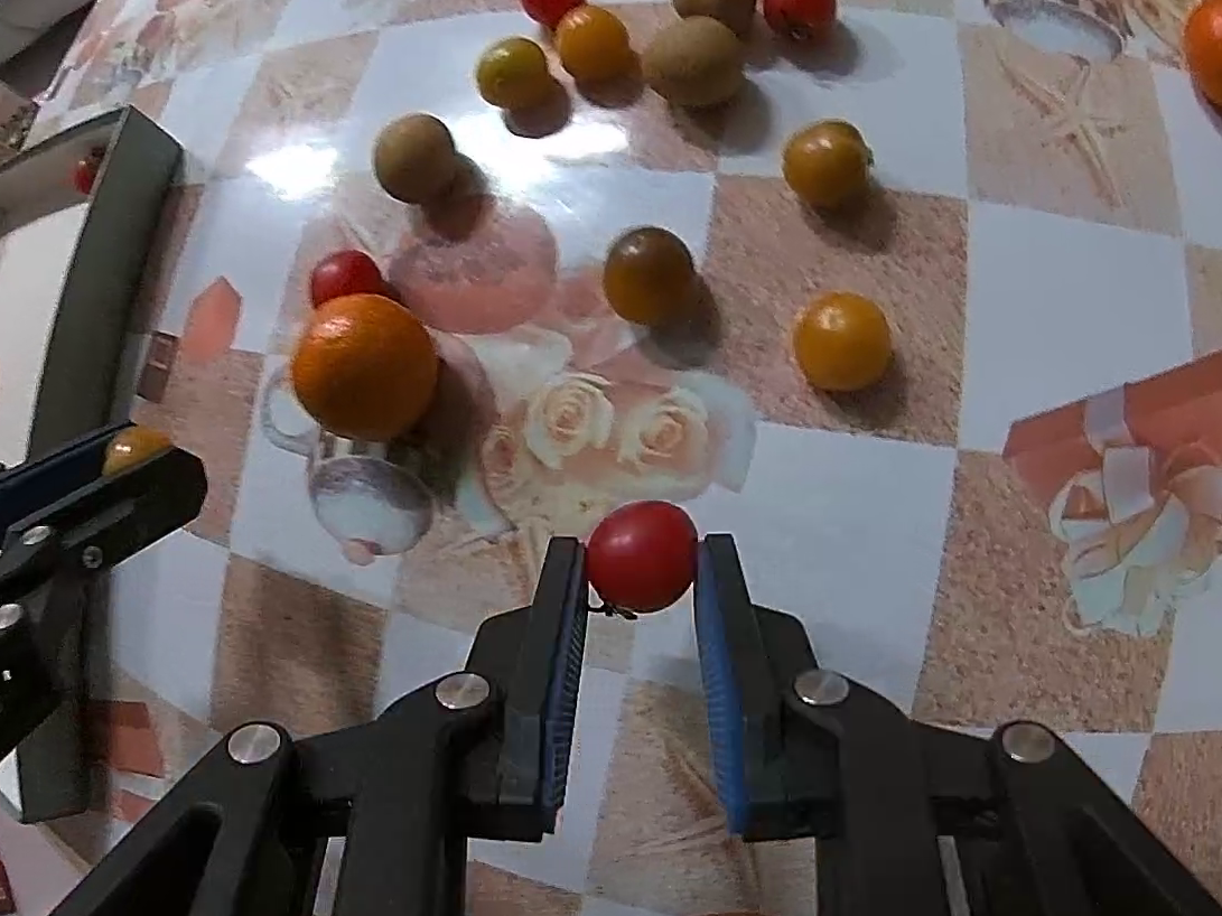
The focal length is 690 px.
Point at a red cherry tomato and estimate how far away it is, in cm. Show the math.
Position in the image: (643, 549)
Opposite edges: (637, 613), (645, 502)
Span in pixels = √((645 - 637)² + (613 - 502)²) = 111 px
Physical span ≈ 2.0 cm
Depth = focal length · physical span / span in pixels = 690 · 2.0 / 111 = 12.4 cm
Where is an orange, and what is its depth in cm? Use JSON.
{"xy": [363, 362], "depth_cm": 15.3}
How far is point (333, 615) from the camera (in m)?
0.172
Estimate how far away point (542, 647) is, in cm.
8.4
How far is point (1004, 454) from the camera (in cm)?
14.2
